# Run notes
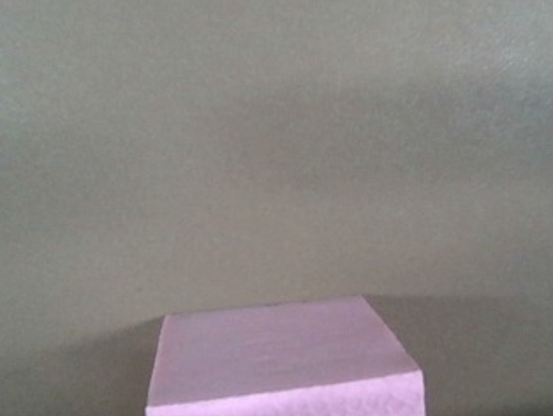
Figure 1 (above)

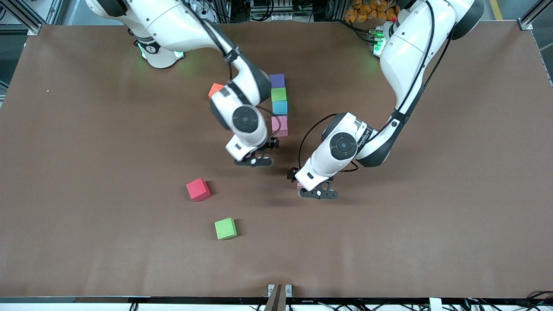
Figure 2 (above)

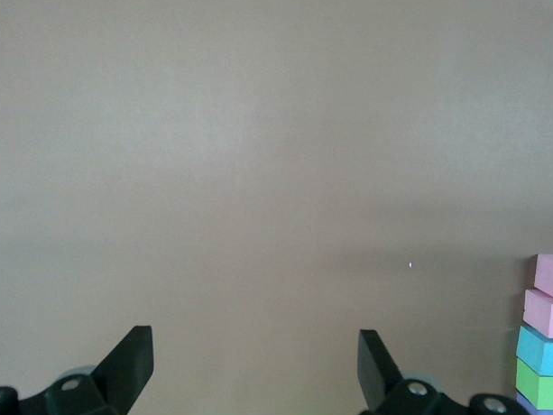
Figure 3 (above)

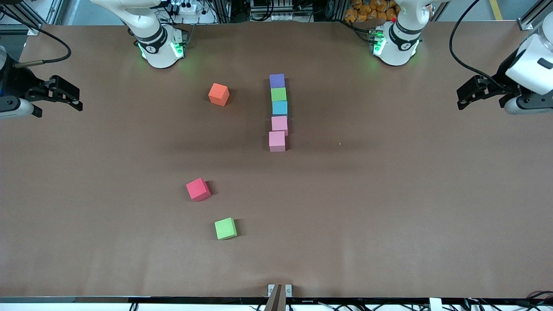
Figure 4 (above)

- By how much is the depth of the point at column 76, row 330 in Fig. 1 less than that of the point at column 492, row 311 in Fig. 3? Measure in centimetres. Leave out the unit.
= 41.9
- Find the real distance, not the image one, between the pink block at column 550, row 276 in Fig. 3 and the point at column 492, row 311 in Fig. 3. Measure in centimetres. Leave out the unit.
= 10.8
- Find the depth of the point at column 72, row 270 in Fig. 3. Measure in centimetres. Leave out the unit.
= 63.8
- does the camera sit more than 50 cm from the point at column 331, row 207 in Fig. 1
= no
